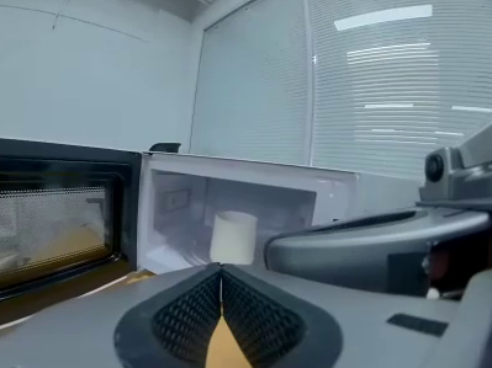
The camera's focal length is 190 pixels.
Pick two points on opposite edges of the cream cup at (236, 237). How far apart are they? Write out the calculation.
Actual size ≈ 8.0 cm
Endpoints: (212, 236), (255, 239)
Apparent size = √((255 - 212)² + (239 - 236)²) = 43 px
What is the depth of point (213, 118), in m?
1.614
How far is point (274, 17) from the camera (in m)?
1.132
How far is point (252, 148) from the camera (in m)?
1.286
